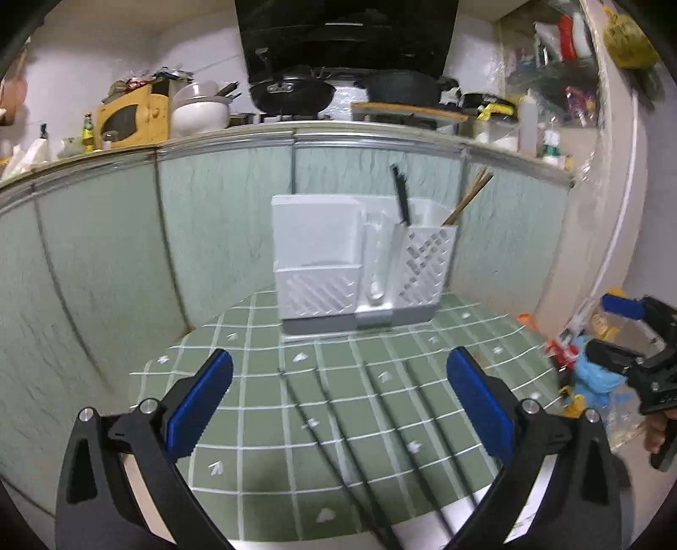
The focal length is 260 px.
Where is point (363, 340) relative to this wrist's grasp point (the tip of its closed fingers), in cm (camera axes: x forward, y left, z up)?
(23.0, -3.6, -5.0)

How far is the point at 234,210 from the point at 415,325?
1.880 feet

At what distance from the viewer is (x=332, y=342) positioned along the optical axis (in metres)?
0.353

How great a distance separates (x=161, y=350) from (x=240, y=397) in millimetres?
691

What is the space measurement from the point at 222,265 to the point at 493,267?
84.8 cm

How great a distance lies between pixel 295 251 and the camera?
0.315 metres

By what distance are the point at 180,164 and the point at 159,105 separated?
41.0 cm

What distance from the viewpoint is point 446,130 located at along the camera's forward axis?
994 mm

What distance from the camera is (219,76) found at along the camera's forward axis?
920 millimetres

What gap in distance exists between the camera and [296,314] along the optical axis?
332 mm

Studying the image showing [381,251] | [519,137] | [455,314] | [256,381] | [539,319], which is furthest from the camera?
[539,319]

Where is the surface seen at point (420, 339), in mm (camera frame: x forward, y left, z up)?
(364, -122, -87)

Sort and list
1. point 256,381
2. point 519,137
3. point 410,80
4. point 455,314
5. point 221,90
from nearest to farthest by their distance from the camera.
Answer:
point 256,381 → point 455,314 → point 221,90 → point 519,137 → point 410,80

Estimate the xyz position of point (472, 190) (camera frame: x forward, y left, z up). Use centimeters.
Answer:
(28.4, -17.0, 11.4)

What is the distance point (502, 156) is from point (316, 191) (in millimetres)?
533

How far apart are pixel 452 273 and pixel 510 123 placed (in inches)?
20.58

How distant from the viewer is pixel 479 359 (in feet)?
1.061

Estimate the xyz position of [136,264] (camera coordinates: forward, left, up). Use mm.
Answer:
(599, 593, 48)

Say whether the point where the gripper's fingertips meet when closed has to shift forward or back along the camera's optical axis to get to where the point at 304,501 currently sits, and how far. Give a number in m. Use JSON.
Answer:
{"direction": "forward", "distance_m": 0.032}

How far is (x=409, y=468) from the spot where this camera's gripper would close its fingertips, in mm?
171

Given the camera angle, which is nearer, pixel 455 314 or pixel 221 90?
pixel 455 314

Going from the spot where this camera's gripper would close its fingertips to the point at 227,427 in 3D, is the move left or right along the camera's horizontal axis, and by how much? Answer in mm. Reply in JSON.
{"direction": "left", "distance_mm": 115}

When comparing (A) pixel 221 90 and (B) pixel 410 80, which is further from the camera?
(B) pixel 410 80

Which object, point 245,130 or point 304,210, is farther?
point 245,130

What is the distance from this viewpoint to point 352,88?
96.6 cm

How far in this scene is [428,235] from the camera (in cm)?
31.9

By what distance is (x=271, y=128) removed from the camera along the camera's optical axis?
1.892ft
